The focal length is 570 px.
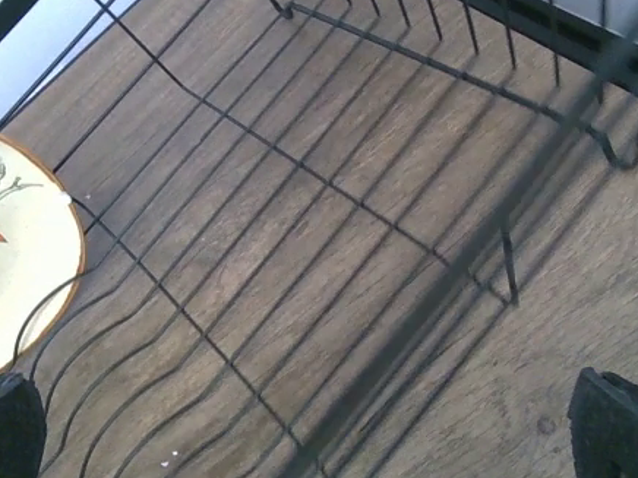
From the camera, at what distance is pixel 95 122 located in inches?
18.46

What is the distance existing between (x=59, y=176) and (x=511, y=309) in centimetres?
37.9

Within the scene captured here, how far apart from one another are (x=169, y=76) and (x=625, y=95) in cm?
34.3

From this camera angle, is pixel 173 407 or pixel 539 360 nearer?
pixel 539 360

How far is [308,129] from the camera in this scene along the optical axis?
0.392m

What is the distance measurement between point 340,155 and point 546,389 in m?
0.184

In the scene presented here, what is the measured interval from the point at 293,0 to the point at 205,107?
0.372ft

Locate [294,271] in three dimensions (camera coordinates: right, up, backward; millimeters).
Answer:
(-15, -19, -353)

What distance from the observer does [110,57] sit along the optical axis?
522mm

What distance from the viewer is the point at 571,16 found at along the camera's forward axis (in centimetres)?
36.4

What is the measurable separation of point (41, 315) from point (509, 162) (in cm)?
31.2

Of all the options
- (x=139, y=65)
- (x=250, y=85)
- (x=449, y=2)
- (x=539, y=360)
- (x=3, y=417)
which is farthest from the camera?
(x=139, y=65)

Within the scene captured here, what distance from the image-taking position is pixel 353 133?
37.6cm

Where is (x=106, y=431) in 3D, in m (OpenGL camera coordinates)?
(-0.134, -0.121, -0.359)

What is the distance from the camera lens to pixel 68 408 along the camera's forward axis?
0.376 metres

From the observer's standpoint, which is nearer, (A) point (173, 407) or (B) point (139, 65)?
(A) point (173, 407)

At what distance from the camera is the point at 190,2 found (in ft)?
1.662

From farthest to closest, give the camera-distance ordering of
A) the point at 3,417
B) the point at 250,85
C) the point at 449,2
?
the point at 250,85
the point at 449,2
the point at 3,417

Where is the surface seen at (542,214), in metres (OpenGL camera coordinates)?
(0.118, 0.014, -0.307)

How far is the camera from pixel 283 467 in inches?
12.05

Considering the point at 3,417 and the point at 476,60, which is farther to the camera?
the point at 476,60

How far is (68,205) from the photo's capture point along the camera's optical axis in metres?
0.345

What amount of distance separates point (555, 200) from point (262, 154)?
0.634ft
